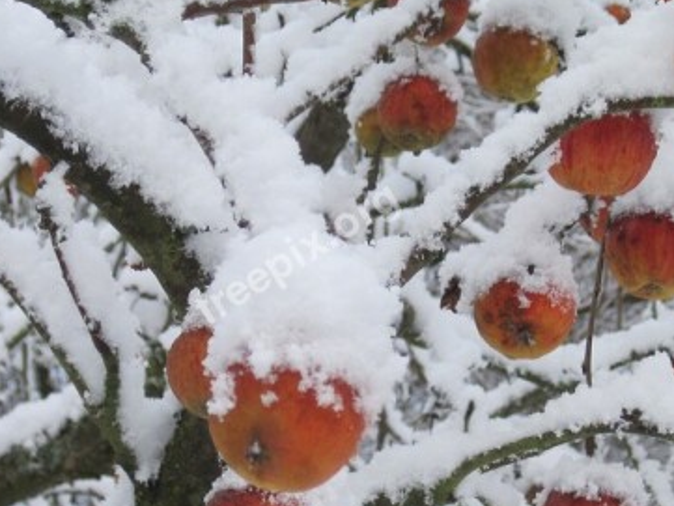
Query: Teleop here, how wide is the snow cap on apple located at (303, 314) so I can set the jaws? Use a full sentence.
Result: The true width of the snow cap on apple located at (303, 314) is 9cm.
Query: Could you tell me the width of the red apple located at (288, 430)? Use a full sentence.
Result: The red apple located at (288, 430) measures 7cm across.
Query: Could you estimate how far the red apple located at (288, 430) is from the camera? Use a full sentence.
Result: The distance between the lens and the red apple located at (288, 430) is 76cm.
